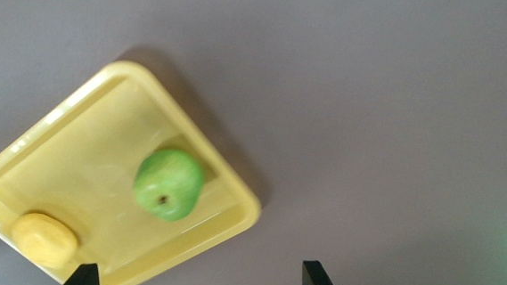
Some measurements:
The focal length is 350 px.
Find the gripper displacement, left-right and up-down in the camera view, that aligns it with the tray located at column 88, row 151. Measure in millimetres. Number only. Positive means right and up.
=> (-156, +17)
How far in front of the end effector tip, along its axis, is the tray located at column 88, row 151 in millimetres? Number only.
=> 272
